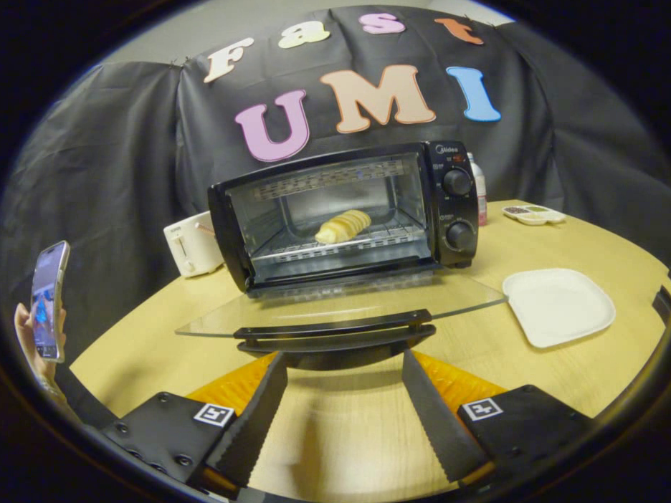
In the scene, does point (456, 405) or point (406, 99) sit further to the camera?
point (406, 99)

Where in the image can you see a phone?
(49, 300)

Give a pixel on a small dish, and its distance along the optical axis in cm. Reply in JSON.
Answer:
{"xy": [534, 214], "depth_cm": 45.3}

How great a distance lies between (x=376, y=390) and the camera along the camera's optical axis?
15.7 cm

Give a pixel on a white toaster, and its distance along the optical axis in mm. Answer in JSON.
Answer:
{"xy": [192, 244], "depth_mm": 513}

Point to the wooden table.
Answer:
[598, 250]

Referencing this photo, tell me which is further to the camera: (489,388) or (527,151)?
(527,151)

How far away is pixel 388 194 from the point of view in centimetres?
48.2

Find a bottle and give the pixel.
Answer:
(480, 189)

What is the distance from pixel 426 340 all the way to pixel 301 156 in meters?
0.753

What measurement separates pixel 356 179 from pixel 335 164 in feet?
0.259

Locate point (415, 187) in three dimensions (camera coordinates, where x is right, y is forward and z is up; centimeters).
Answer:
(11.0, 30.3, 10.4)

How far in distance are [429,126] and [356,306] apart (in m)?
0.718

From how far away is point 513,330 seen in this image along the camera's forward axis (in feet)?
0.583

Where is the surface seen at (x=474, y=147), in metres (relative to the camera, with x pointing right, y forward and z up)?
(0.471, 0.632, 0.421)

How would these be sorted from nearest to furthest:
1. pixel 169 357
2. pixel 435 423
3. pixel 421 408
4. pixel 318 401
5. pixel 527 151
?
pixel 435 423
pixel 421 408
pixel 318 401
pixel 169 357
pixel 527 151

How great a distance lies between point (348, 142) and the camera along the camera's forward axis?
701 millimetres

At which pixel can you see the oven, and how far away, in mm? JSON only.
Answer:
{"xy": [344, 214], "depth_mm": 339}

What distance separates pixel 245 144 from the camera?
75.9 centimetres

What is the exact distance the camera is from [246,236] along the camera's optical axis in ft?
1.030

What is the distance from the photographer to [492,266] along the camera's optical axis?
1.018 ft

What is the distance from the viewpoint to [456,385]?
3.29 inches

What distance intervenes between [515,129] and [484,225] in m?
0.548
